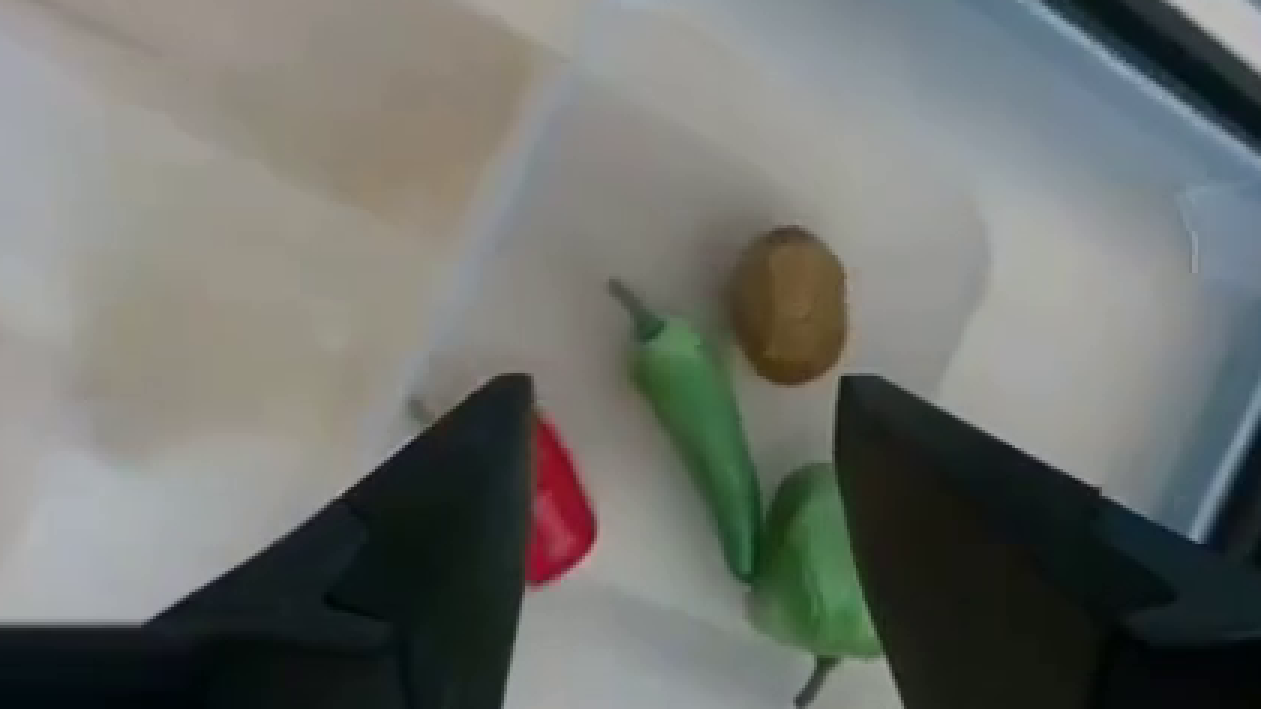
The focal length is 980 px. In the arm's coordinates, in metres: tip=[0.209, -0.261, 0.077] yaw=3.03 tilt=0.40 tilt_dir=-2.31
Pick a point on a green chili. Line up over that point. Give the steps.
Green chili: at (695, 419)
Spot straight below the gripper: (568, 343)
Gap right in the picture: about 0.022 m
Gap up in the picture: about -0.015 m
Picture right, in the arm's axes = (cos(yaw), sin(yaw)) = (cos(3.03), sin(3.03)) = (-0.994, 0.111)
Picture up, in the arm's axes = (-sin(yaw), cos(yaw)) = (-0.111, -0.994)
Move = gap right * picture right + gap up * picture up = 0.022 * (-0.994, 0.111) + (-0.015) * (-0.111, -0.994) = (-0.020, 0.017) m
Target = tip + move = (0.209, -0.261) + (-0.020, 0.017) = (0.189, -0.244) m
Length of the move = sqrt((-0.020)^2 + 0.017^2) = 0.026 m
Lined up to begin with (within 0.02 m)? 0.026 >= 0.02, so no
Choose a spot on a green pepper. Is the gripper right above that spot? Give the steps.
Green pepper: at (812, 554)
Spot straight below the gripper: (568, 343)
Gap right in the picture: about 0.044 m
Gap up in the picture: about -0.039 m
Picture right, in the arm's axes = (cos(yaw), sin(yaw)) = (cos(3.03), sin(3.03)) = (-0.994, 0.111)
Picture up, in the arm's axes = (-sin(yaw), cos(yaw)) = (-0.111, -0.994)
Move = gap right * picture right + gap up * picture up = 0.044 * (-0.994, 0.111) + (-0.039) * (-0.111, -0.994) = (-0.039, 0.044) m
Target = tip + move = (0.209, -0.261) + (-0.039, 0.044) = (0.170, -0.217) m
Length of the move = sqrt((-0.039)^2 + 0.044^2) = 0.059 m
Lined up (within 0.02 m)? 0.059 >= 0.02, so no
